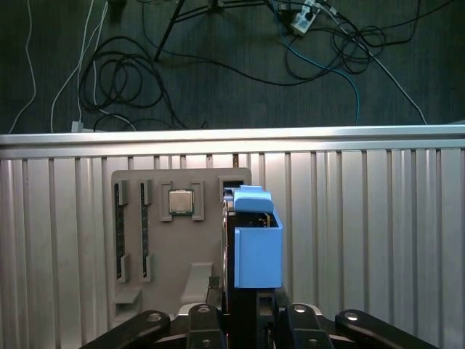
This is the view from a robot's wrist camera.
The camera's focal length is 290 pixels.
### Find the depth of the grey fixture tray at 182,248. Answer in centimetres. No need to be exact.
43 cm.

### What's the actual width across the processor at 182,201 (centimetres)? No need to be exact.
4 cm.

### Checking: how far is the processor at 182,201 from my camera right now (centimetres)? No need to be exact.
42 cm.

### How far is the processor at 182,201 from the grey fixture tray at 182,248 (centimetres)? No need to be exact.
7 cm.

